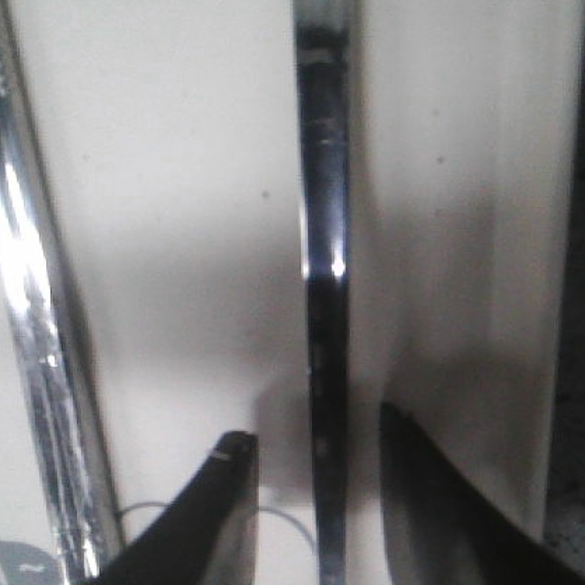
(1) The slim shiny metal handle at (16, 203): how do the jaws need to move on all three axes to get there? Measure in m. Number only. Use signs: + is right and down and forward.
Solution: (-0.055, -0.043, 0.021)
